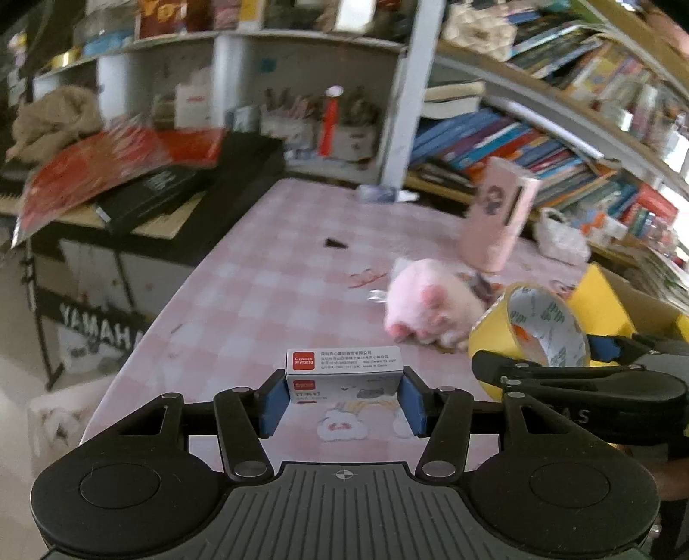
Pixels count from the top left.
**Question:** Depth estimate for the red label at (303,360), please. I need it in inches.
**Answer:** 5.3 inches.

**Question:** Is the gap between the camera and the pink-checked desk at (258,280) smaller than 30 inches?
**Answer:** Yes.

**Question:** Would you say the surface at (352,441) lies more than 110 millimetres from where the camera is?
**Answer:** Yes.

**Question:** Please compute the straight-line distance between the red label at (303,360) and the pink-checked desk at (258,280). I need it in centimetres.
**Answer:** 24.3 centimetres.

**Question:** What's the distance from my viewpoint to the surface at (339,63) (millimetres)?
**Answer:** 676 millimetres.

